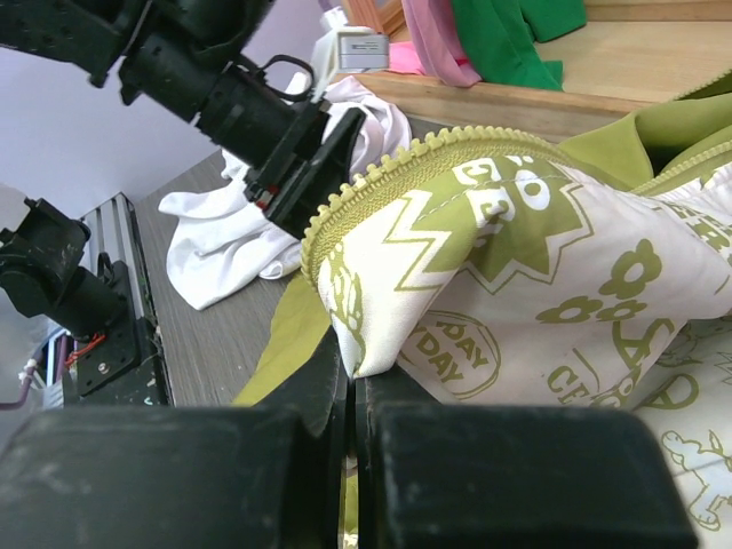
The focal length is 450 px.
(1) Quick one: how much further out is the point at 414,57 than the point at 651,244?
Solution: about 41.3 centimeters
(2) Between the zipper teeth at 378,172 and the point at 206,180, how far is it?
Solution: about 62.7 centimeters
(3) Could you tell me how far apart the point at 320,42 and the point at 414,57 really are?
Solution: about 22.5 centimeters
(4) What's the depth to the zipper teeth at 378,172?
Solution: about 9.2 centimeters
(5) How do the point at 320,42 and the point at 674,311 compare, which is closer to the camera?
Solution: the point at 674,311
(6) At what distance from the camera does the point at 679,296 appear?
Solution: about 12.1 centimeters
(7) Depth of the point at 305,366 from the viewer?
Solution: about 10.5 centimeters
